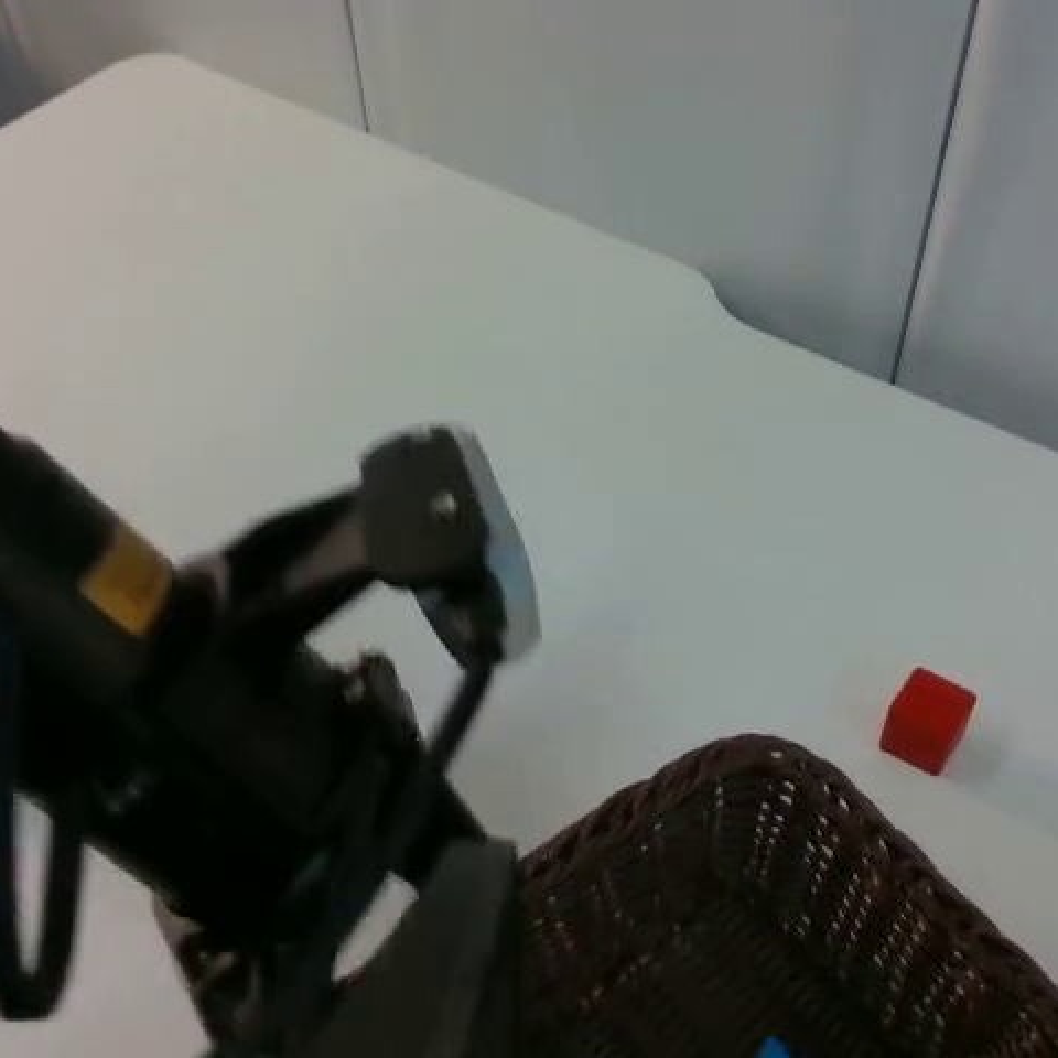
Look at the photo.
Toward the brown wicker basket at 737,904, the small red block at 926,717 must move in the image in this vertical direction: down.
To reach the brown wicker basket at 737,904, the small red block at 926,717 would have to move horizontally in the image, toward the left.
